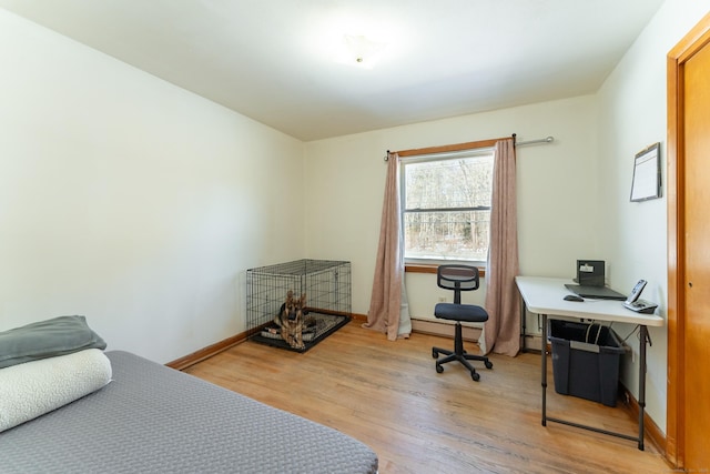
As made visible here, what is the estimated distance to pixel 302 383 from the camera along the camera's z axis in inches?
89.5

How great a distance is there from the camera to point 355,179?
148 inches

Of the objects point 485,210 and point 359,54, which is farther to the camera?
point 485,210

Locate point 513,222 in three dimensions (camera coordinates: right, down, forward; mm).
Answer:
(1608, -147, 2846)

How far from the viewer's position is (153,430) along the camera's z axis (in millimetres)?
967

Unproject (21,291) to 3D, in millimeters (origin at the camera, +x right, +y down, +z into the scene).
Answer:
(-1987, 324, 1667)

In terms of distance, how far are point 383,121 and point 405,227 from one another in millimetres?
1301

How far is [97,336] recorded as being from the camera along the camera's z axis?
4.74ft

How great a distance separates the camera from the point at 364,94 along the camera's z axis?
2629mm

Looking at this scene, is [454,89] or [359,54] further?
[454,89]

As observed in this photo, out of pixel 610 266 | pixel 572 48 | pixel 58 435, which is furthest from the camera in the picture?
pixel 610 266

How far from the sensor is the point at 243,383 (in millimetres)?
2281

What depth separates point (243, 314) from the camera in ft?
10.4

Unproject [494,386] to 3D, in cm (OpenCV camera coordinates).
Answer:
(110, 118, 221)

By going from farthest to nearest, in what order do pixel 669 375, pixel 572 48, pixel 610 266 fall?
1. pixel 610 266
2. pixel 572 48
3. pixel 669 375

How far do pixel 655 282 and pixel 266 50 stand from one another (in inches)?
113

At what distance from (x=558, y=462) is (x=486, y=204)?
89.6 inches

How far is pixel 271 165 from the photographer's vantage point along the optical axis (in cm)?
352

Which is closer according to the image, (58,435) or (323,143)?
(58,435)

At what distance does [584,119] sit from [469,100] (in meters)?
1.08

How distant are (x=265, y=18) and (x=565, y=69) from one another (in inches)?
89.7

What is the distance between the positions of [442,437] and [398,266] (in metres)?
1.88

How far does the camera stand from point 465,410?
76.3 inches
